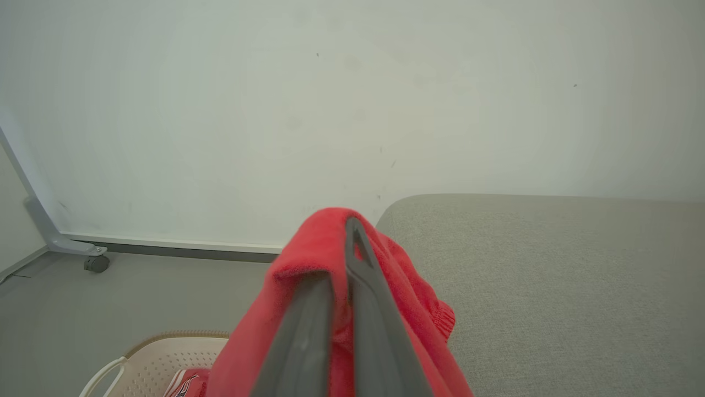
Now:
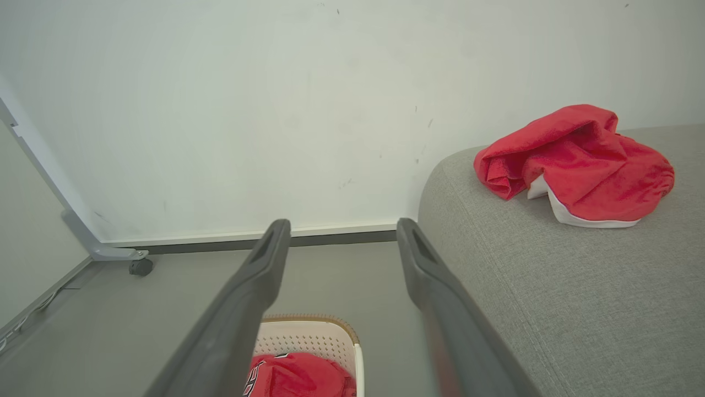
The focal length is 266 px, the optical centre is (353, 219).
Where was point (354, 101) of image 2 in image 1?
[324, 135]
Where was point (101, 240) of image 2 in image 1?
[61, 231]
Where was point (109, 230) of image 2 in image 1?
[71, 222]
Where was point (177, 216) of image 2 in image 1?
[141, 218]
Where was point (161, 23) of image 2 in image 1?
[151, 38]
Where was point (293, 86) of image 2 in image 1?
[269, 114]
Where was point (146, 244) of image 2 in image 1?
[106, 241]
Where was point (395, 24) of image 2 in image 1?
[367, 74]
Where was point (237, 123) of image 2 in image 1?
[211, 139]
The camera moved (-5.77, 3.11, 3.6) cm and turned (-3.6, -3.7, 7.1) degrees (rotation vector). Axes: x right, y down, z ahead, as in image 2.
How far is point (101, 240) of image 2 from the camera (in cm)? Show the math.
In image 1: (61, 231)
Lens distortion: too large to triangulate
Depth ≈ 87.8 cm
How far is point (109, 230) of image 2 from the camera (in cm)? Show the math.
In image 1: (71, 222)
Lens distortion: too large to triangulate
Depth ≈ 86.3 cm
